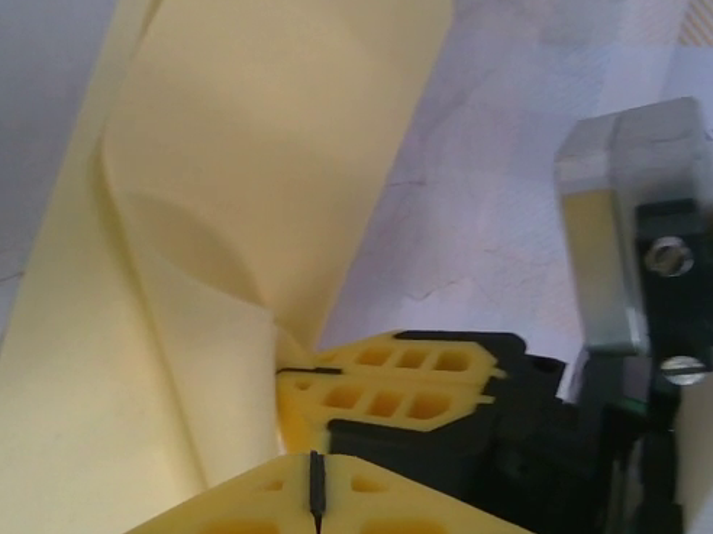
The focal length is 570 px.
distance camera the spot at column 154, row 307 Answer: 12cm
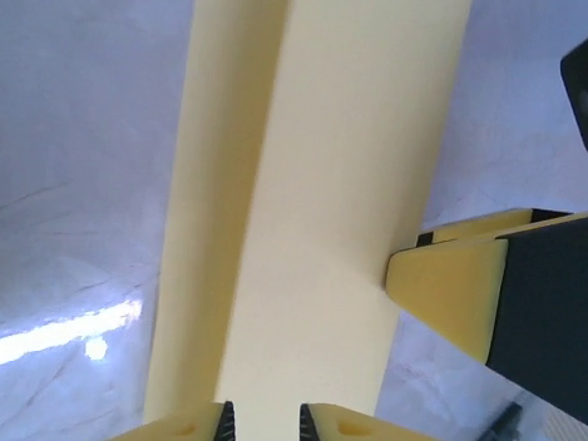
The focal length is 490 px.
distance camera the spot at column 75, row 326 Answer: 11cm
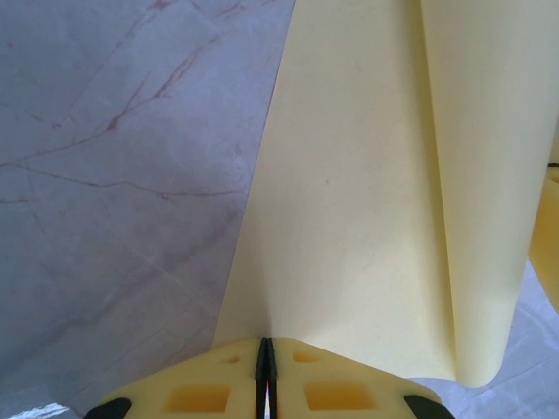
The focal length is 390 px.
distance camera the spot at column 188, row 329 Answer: 8cm
